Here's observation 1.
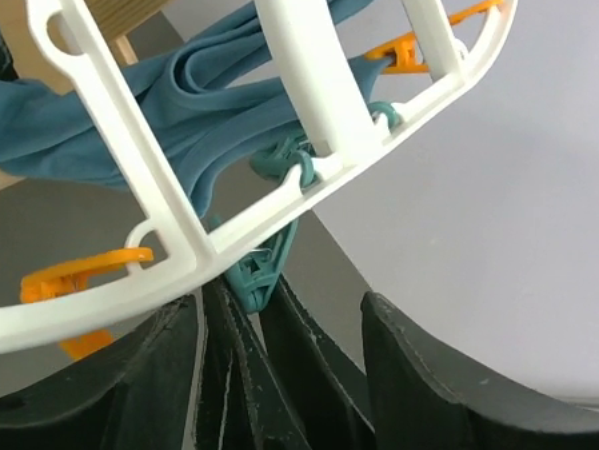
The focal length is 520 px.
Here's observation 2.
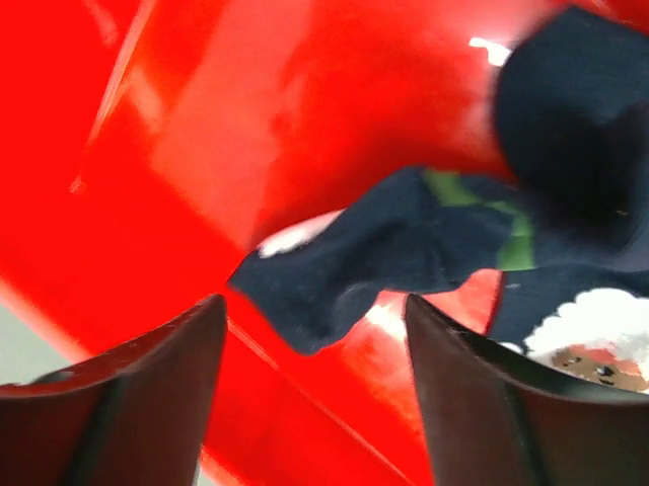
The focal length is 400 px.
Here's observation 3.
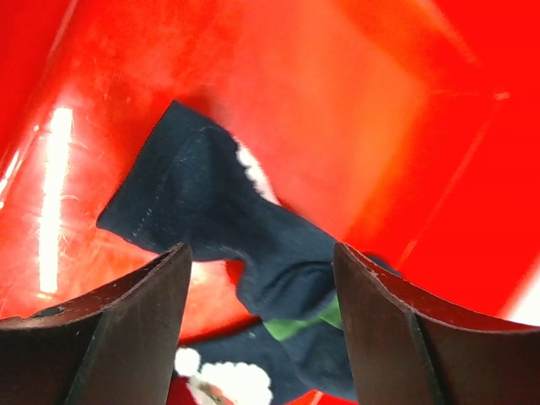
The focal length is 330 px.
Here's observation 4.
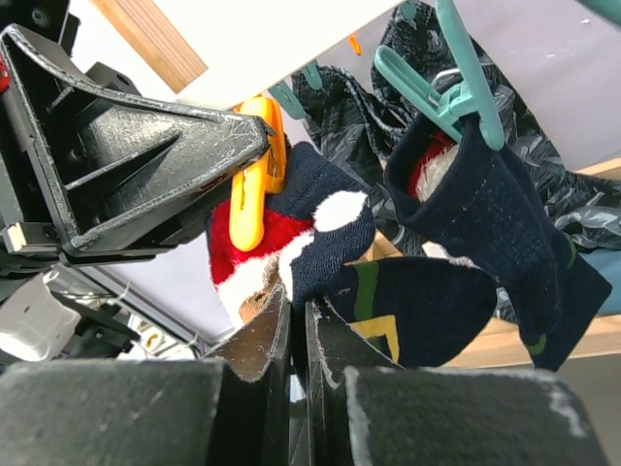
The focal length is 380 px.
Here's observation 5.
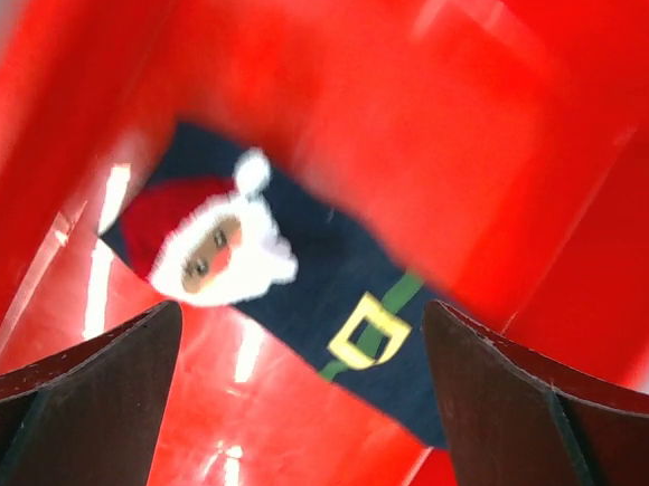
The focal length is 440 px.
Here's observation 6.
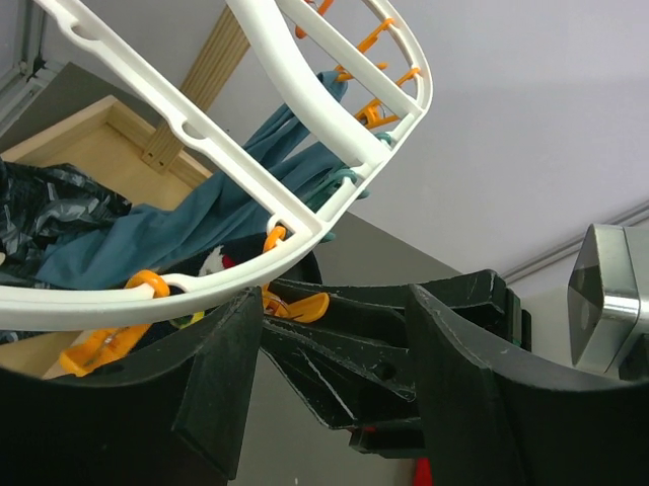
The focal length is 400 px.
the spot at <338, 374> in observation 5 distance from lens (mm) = 243
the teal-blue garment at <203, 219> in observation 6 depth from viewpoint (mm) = 490
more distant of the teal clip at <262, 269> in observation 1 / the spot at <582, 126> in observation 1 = spot at <582, 126> in observation 1
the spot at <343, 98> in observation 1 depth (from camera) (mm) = 184
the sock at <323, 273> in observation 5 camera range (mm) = 224
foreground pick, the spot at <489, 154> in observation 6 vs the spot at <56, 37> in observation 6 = spot at <56, 37> in observation 6
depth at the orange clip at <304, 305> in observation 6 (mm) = 194
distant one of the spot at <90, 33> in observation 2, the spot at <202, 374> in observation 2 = spot at <90, 33> in observation 2
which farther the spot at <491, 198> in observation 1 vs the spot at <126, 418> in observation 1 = spot at <491, 198> in observation 1
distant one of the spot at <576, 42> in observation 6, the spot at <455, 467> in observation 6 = spot at <576, 42> in observation 6
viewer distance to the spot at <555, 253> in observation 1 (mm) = 742
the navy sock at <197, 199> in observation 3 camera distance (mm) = 160
